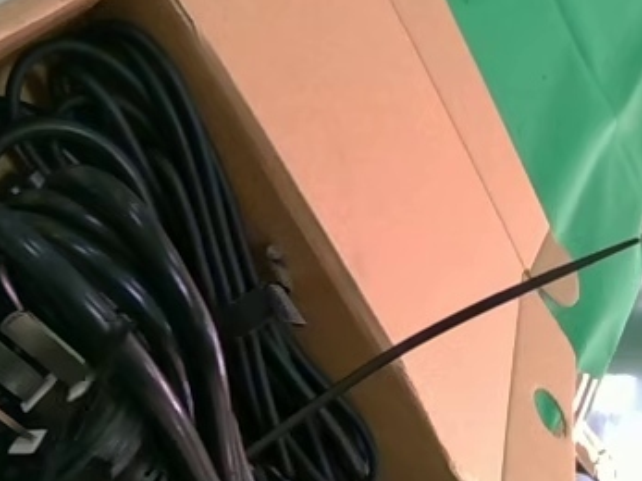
The distance between the camera and the spot at (528, 402) comes out to 0.335 metres.
The spot at (163, 23) and the spot at (528, 402) sit about 0.235 metres from each other.
The spot at (202, 137) is at a depth of 0.210 metres.
The distance between the camera and the spot at (402, 304) comes out to 0.265 metres.
The distance separating the spot at (524, 326) and the spot at (389, 465) is roughly 0.130 metres.
The Euclidean distance from the spot at (402, 304) to the spot at (202, 137) measures 0.099 metres.
The spot at (389, 465) sits 0.272 metres from the camera.
